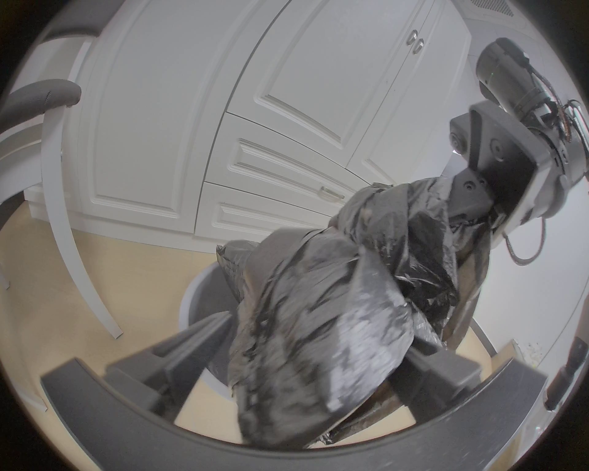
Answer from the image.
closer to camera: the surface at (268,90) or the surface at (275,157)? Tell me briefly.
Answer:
The surface at (268,90) is nearer.
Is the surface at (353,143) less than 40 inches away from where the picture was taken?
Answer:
Yes
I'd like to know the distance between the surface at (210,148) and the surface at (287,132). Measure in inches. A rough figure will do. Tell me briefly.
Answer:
approx 8 inches
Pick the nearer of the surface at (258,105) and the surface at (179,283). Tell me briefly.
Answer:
That would be the surface at (258,105).
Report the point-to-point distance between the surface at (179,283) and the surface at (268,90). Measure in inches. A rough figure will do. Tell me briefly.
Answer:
About 22 inches, straight-line.
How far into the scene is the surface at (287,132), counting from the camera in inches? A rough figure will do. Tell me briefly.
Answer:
About 15 inches from the camera.
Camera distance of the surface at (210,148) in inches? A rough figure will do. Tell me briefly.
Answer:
About 13 inches from the camera.
